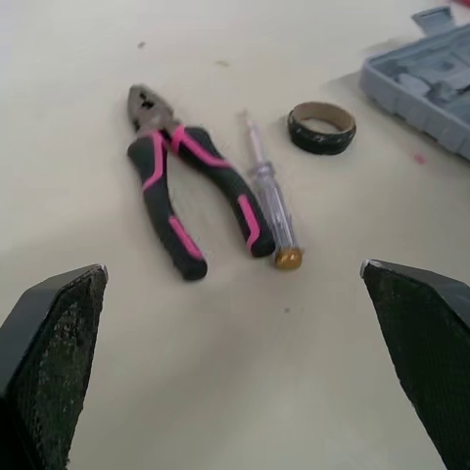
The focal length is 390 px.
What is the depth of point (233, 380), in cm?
14.4
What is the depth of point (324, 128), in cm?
24.5
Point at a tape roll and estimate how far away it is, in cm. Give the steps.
Pixel: (320, 142)
Endpoints: (288, 128), (355, 128)
Span in pixels = 355 - 288 = 67 px
Actual span ≈ 3.9 cm
Distance = focal length · actual span / span in pixels = 390 · 3.9 / 67 = 22.7 cm
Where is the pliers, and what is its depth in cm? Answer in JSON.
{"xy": [159, 131], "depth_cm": 21.9}
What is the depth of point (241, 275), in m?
0.174
